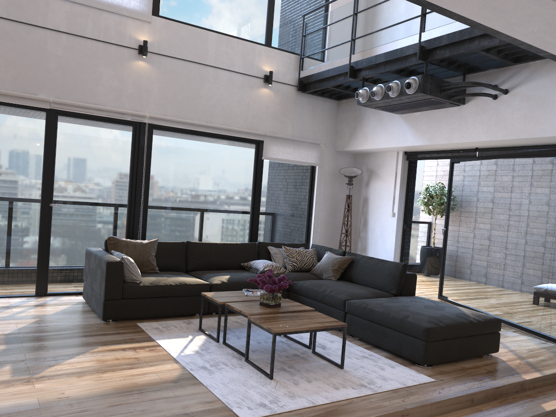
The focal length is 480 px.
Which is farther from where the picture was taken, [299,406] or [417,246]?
[417,246]

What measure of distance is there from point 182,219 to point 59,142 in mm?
1671

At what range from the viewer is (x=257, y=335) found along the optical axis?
14.5 ft

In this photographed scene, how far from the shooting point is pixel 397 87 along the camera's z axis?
17.1 ft

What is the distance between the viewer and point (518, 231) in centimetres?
566

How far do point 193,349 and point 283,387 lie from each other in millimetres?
954

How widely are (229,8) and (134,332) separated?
4274 mm

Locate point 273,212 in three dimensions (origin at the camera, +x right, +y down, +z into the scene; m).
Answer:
(-0.07, -0.06, 6.85)

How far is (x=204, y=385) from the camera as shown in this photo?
3.17 metres

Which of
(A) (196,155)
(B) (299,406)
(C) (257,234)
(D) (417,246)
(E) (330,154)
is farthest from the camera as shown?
(D) (417,246)

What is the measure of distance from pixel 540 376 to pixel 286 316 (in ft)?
6.96

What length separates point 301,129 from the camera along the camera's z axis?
6.90 meters

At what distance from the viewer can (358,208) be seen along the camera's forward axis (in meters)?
7.33

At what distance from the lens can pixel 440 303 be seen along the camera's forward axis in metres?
4.65

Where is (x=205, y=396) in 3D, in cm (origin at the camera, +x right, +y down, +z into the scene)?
(-45, 113, 301)

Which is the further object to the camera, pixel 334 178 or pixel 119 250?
pixel 334 178

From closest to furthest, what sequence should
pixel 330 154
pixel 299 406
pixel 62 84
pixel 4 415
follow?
pixel 4 415, pixel 299 406, pixel 62 84, pixel 330 154

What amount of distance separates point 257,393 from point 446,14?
9.54ft

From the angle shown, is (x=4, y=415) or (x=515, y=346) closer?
(x=4, y=415)

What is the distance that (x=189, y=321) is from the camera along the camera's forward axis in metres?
4.72

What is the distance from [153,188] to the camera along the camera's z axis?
590 cm

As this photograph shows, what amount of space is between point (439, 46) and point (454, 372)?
3.09 meters

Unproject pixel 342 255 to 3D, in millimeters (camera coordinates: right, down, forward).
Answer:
(789, 485, 5905)
